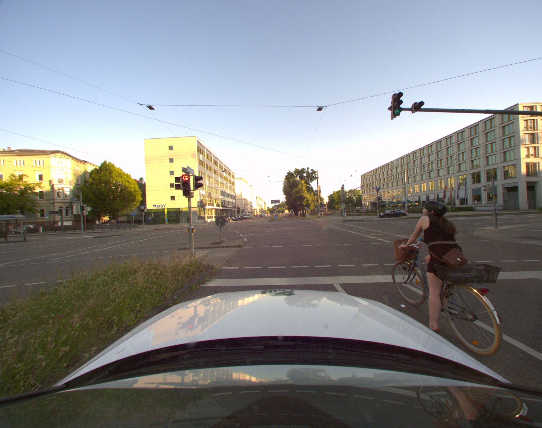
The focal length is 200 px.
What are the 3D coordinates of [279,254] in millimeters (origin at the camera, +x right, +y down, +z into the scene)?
(165, 1601, 7849)

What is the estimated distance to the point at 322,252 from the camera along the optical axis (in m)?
8.02

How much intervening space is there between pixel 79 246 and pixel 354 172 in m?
24.6

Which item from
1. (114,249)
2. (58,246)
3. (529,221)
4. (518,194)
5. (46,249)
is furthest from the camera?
(518,194)

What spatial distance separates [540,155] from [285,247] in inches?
2663

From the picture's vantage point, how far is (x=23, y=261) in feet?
31.6

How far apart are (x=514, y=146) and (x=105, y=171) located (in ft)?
302

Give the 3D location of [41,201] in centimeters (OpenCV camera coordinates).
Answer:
(-5017, -241, 4359)

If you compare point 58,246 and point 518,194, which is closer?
point 58,246

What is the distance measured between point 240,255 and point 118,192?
56333 mm

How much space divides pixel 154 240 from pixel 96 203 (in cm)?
4092

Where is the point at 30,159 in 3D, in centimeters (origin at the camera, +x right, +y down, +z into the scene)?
(-5222, -1133, 4331)

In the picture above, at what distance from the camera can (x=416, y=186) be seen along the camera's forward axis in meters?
77.6

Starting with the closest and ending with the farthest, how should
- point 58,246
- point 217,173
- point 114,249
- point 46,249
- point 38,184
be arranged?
point 114,249
point 46,249
point 58,246
point 38,184
point 217,173

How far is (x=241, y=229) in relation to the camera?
21635 mm

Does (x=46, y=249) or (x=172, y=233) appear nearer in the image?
(x=46, y=249)

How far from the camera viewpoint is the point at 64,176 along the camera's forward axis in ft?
151

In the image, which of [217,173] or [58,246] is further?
[217,173]

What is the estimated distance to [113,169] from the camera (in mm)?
48010

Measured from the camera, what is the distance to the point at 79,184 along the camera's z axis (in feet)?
162

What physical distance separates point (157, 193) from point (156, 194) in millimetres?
471

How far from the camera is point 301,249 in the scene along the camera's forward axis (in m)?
8.93

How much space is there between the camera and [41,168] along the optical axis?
1721 inches
